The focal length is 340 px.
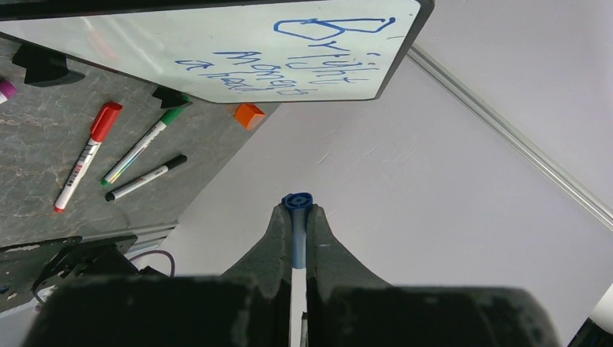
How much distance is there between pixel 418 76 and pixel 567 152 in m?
0.402

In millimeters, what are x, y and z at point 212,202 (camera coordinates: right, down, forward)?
(-228, 72, 827)

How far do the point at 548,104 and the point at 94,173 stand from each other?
0.856 metres

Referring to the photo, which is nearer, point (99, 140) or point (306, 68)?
point (306, 68)

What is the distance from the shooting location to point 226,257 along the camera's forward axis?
0.818 meters

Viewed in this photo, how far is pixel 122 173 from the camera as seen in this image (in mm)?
424

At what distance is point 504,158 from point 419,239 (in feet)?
0.965

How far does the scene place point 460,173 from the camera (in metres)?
0.840

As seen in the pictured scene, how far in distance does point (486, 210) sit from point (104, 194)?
80.8 centimetres

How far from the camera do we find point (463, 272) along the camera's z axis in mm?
820

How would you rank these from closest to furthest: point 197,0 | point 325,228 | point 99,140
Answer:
point 325,228 < point 197,0 < point 99,140

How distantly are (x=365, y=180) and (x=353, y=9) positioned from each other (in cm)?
70.9

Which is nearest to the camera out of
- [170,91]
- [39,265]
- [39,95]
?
[39,95]

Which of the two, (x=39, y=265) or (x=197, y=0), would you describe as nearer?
(x=197, y=0)

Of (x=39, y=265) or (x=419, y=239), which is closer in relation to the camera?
(x=39, y=265)

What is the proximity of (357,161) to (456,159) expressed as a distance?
9.79 inches

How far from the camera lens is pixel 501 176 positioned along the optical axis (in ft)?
2.756

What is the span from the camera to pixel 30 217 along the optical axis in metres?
0.333

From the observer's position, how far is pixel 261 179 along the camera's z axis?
833 millimetres

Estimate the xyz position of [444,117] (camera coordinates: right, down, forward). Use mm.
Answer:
(346, -141, 852)

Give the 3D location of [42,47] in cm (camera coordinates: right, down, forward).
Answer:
(-15.2, -7.2, 19.2)

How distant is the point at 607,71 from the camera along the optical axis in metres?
0.586

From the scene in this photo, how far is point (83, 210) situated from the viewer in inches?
16.12
